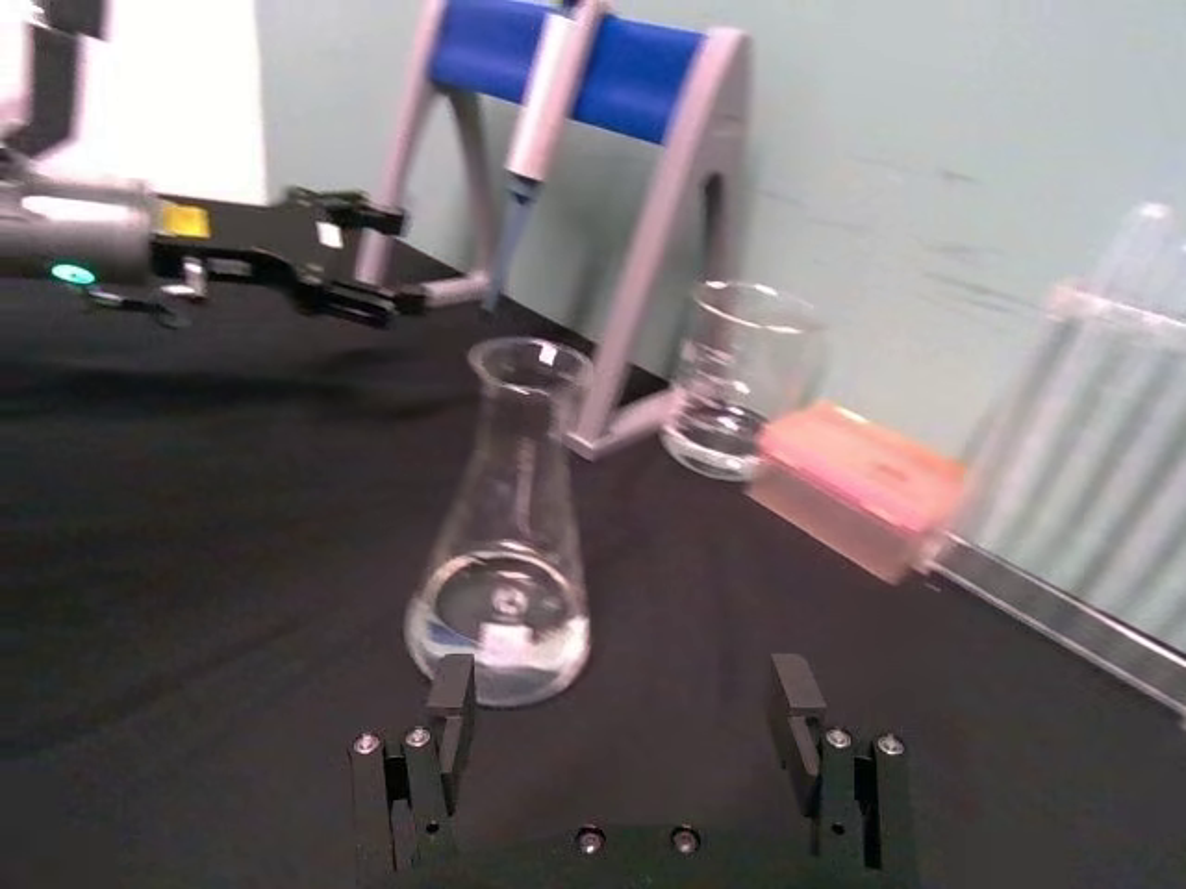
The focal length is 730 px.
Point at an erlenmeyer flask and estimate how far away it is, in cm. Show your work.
Pixel: (504, 538)
Edge pixels: (497, 339), (497, 706)
Size in pixels = 706 − 339 = 367 px
Actual size ≈ 15.7 cm
Depth = focal length × actual size / size in pixels = 730 × 15.7 / 367 = 31.2 cm
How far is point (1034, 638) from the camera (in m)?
0.413
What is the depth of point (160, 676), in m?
0.302
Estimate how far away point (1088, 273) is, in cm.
40.4
